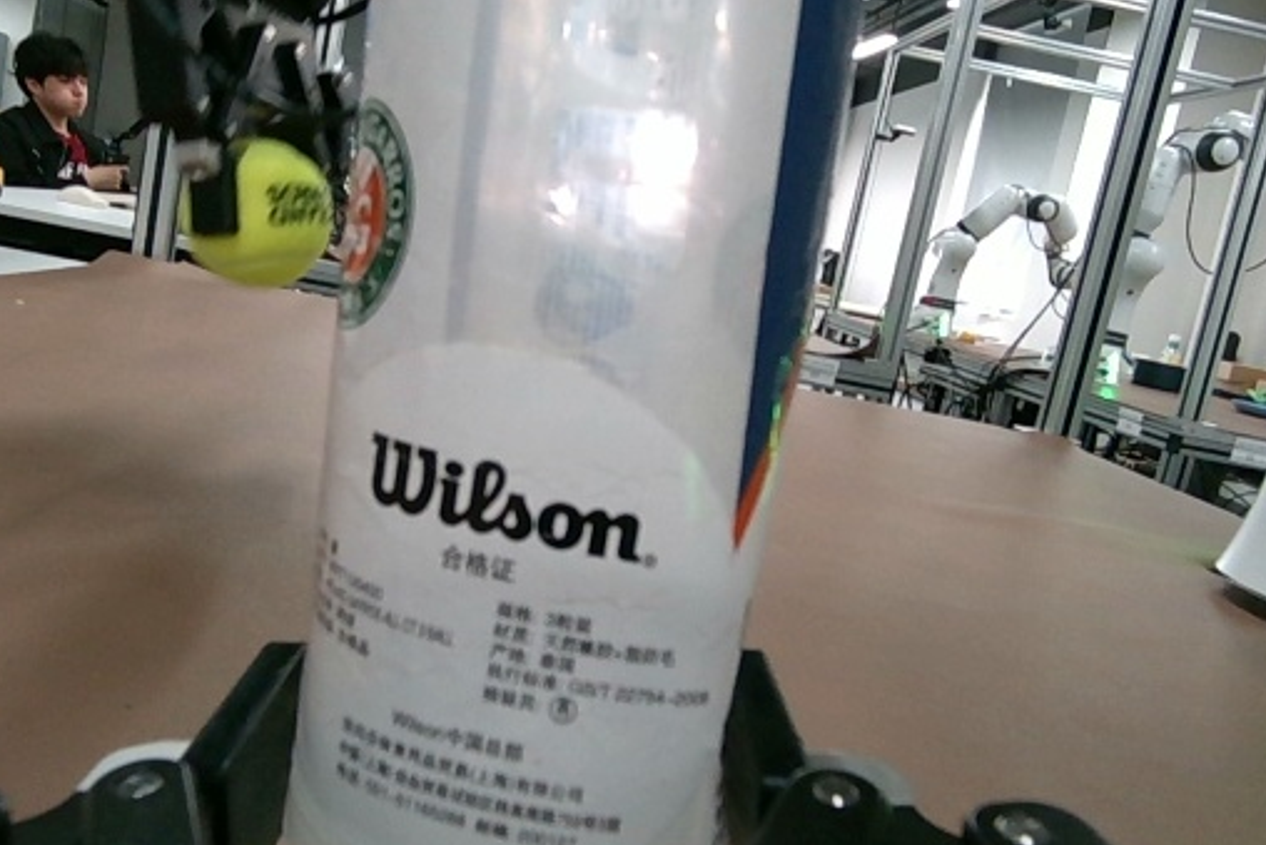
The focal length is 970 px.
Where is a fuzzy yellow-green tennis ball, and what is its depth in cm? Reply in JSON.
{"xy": [285, 200], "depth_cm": 39.2}
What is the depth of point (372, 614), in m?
0.12
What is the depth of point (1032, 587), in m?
0.54
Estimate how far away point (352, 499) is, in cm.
12.2
